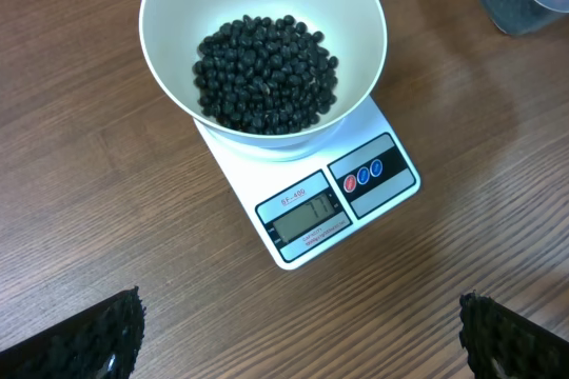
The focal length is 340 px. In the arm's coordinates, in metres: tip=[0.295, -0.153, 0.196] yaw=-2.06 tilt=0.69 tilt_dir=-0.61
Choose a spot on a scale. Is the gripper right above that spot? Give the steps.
Scale: at (314, 188)
Going straight down, the gripper lands at: (284, 284)
Gap right in the image ≈ 0.024 m
Gap up in the image ≈ 0.081 m
Image right, in the arm's axes = (cos(yaw), sin(yaw)) = (cos(-2.06), sin(-2.06)) = (-0.470, -0.883)
Image up, in the arm's axes = (-sin(yaw), cos(yaw)) = (0.883, -0.470)
Move = gap right × image right + gap up × image up = 0.024 × (-0.470, -0.883) + 0.081 × (0.883, -0.470) = (0.060, -0.059) m
New position = tip + move = (0.295, -0.153) + (0.060, -0.059) = (0.355, -0.212) m
Distance to move = √(0.060² + (-0.059)²) = 0.084 m
Lined up (within 0.02 m)? 0.084 ≥ 0.02, so no
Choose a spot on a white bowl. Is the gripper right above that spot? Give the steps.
White bowl: at (178, 21)
Going straight down, the gripper lands at: (284, 284)
Gap right in the image ≈ -0.087 m
Gap up in the image ≈ 0.195 m
Image right, in the arm's axes = (cos(yaw), sin(yaw)) = (cos(-2.06), sin(-2.06)) = (-0.470, -0.883)
Image up, in the arm's axes = (-sin(yaw), cos(yaw)) = (0.883, -0.470)
Move = gap right × image right + gap up × image up = -0.087 × (-0.470, -0.883) + 0.195 × (0.883, -0.470) = (0.213, -0.015) m
New position = tip + move = (0.295, -0.153) + (0.213, -0.015) = (0.508, -0.168) m
Distance to move = √(0.213² + (-0.015)²) = 0.214 m
Lined up (within 0.02 m)? 0.214 ≥ 0.02, so no
